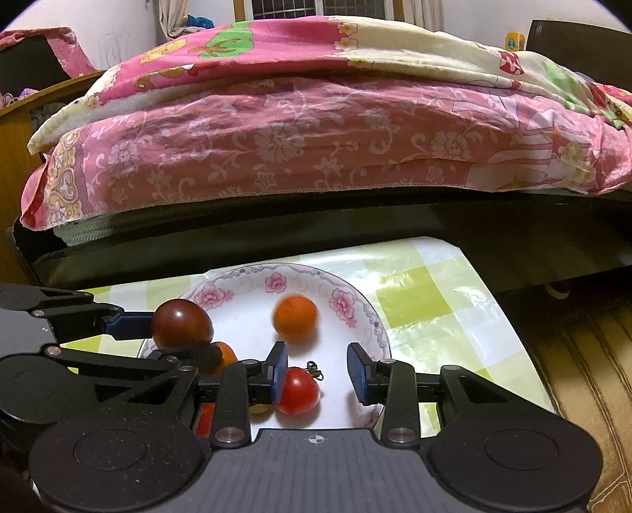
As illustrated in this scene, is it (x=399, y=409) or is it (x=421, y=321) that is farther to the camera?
(x=421, y=321)

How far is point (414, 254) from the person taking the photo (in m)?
0.27

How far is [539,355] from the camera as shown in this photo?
45.6cm

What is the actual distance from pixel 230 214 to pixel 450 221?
0.22 m

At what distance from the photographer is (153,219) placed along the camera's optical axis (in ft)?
0.88

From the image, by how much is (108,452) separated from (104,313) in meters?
0.14

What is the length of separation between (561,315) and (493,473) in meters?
0.72

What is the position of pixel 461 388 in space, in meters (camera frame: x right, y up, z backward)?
(0.042, -0.032, -0.074)

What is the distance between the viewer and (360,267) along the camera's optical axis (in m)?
0.27

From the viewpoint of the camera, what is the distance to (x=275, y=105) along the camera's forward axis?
22.8cm

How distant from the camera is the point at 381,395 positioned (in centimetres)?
9.5

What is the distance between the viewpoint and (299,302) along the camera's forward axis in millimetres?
203

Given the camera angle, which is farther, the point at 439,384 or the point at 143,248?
the point at 143,248

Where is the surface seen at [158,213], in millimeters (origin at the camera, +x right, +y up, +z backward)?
(-166, 67, -265)

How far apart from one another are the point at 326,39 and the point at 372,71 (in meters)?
0.09

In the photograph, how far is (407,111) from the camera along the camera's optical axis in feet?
0.73

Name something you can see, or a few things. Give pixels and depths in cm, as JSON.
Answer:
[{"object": "red cherry tomato", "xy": [297, 390], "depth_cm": 16.1}]
